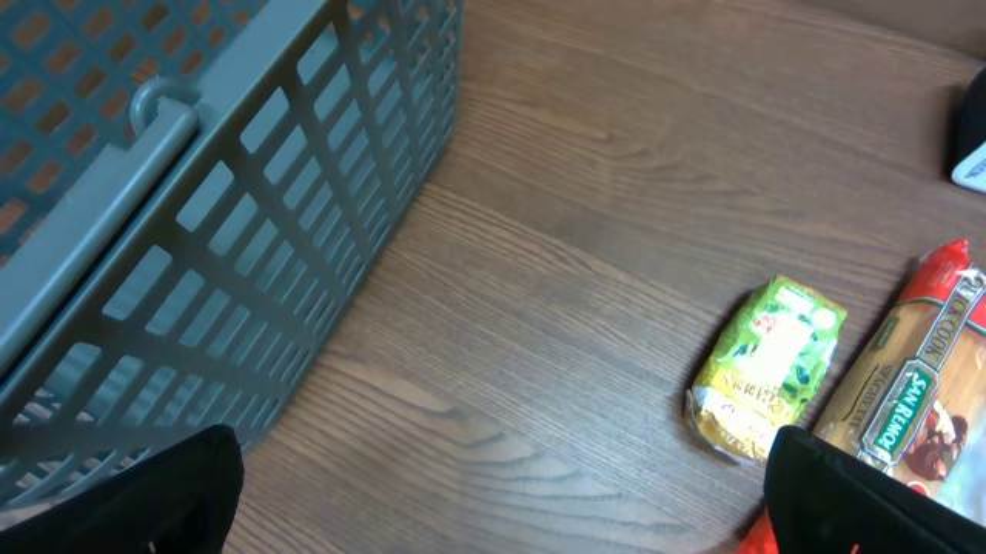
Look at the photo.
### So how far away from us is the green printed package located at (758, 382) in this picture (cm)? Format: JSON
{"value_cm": 35}

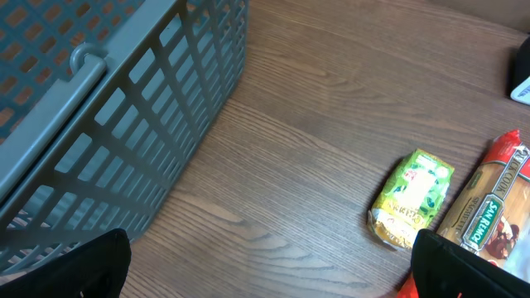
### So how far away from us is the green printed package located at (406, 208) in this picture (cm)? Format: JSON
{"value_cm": 35}

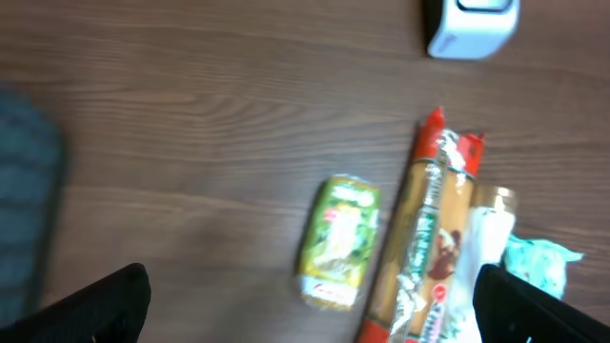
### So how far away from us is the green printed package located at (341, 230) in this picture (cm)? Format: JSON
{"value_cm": 33}

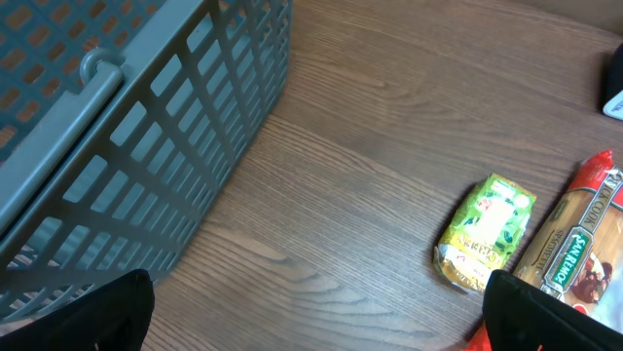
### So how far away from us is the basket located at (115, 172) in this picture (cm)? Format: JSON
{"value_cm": 19}

